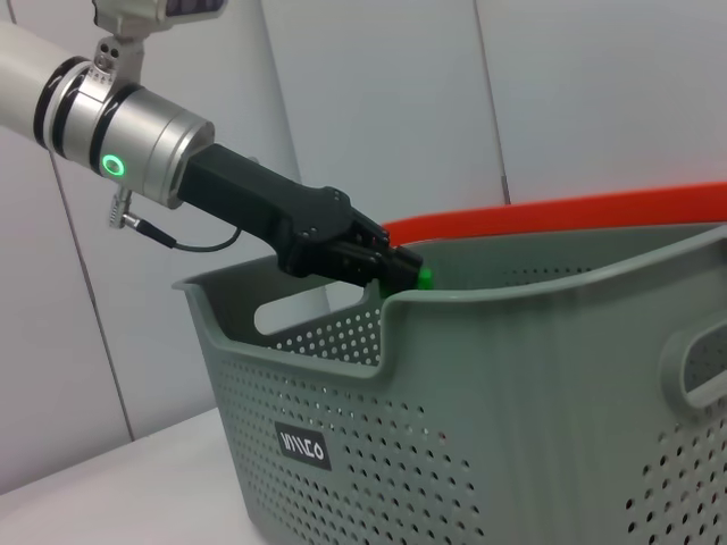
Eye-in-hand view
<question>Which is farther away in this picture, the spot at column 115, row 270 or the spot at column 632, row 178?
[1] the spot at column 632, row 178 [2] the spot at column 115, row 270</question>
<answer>2</answer>
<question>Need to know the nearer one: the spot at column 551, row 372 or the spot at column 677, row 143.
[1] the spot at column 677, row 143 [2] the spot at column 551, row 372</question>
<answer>2</answer>
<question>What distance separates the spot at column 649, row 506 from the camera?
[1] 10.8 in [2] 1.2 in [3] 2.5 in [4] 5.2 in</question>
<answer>1</answer>
